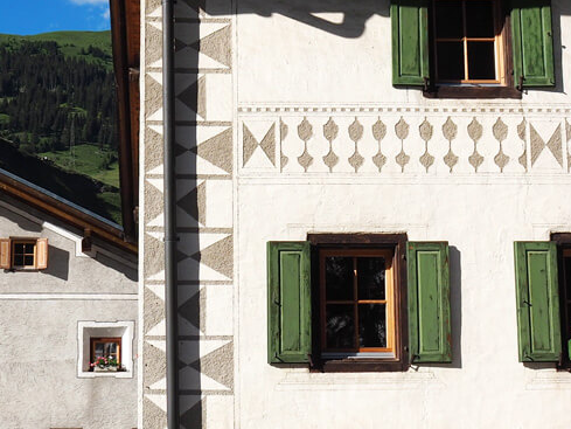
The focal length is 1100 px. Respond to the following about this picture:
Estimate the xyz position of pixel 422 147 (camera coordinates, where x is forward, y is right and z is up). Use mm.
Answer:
(9796, 1204, 587)

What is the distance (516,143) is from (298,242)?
217cm

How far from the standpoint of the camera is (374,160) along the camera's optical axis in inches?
383

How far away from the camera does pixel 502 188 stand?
9796mm

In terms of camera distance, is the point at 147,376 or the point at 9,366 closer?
the point at 147,376

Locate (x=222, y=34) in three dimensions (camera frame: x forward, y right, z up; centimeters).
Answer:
(977, -56, 160)

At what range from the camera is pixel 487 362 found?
948 centimetres

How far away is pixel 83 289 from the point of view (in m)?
22.8

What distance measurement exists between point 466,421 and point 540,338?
0.95 meters

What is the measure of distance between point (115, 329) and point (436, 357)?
1441cm

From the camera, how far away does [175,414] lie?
29.7 feet

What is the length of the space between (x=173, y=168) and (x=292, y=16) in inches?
69.9

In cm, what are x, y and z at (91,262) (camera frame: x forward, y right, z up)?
(2297, -411, -101)

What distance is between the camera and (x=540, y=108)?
9.98 meters

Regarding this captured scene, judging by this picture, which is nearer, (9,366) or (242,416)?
(242,416)

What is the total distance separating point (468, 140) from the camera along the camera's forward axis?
9861 millimetres

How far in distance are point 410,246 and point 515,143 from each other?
4.50 ft

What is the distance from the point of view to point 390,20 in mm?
9912

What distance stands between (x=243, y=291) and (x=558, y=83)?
342 cm

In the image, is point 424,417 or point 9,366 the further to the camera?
point 9,366

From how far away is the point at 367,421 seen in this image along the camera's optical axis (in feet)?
30.5
